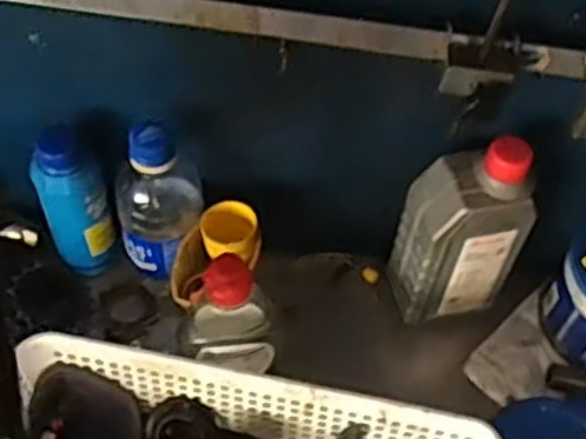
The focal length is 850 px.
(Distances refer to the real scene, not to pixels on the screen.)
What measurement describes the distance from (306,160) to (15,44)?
220 millimetres

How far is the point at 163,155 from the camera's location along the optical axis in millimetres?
577

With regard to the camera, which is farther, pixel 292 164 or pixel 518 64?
pixel 292 164

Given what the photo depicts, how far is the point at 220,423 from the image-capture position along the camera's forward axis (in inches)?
23.90

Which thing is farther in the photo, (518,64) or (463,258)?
(463,258)

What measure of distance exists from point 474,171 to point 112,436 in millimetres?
317

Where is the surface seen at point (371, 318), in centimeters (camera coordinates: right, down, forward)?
(6.5, 8.3, 70.5)

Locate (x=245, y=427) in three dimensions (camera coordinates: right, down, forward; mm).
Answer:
(-34, 148, 605)

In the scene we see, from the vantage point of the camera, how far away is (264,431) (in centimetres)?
60.5

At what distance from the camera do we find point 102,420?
1.997 ft

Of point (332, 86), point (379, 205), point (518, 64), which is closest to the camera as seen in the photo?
point (518, 64)

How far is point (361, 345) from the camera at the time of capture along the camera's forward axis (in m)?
0.699

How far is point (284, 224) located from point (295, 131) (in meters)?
0.100

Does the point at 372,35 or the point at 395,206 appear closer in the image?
the point at 372,35

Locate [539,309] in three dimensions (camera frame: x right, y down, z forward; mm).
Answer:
(205, 75, 693)

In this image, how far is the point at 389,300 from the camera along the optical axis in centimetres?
70.1

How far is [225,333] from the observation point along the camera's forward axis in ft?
1.886

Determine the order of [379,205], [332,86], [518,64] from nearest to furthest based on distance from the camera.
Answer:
[518,64], [332,86], [379,205]

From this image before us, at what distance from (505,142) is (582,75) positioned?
67mm

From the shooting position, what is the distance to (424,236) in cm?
60.0

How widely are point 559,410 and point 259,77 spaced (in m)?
0.332

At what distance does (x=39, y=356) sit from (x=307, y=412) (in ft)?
0.610

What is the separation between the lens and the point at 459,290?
2.125 feet
